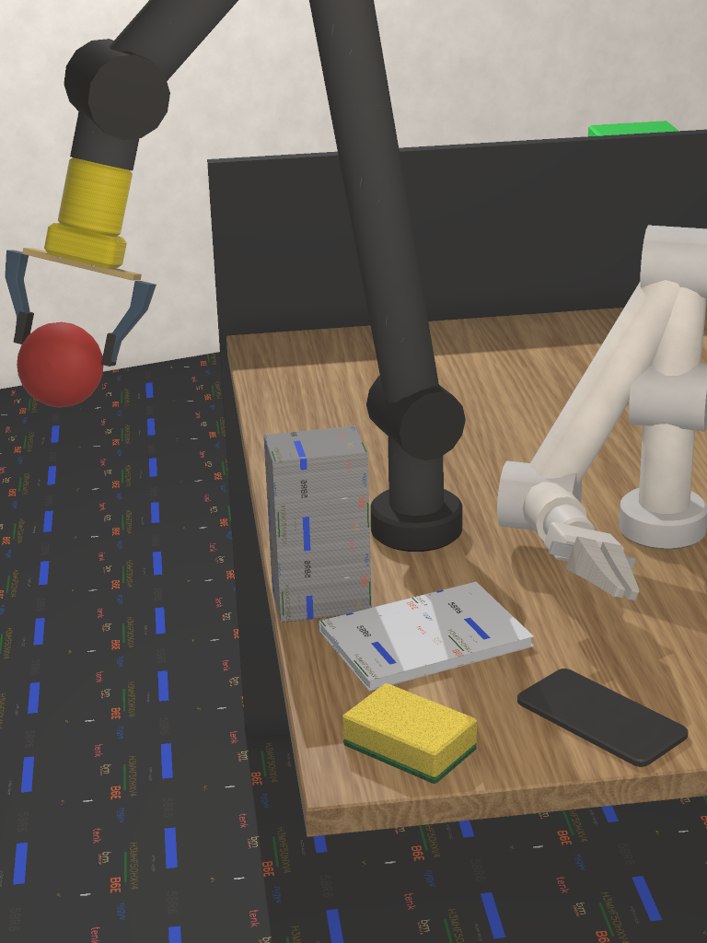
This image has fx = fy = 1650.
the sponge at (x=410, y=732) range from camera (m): 1.42
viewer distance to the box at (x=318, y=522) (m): 1.61
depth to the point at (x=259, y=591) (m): 2.57
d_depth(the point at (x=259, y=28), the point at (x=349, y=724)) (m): 2.47
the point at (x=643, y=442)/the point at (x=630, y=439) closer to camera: point at (x=643, y=442)
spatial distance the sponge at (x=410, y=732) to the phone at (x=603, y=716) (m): 0.18
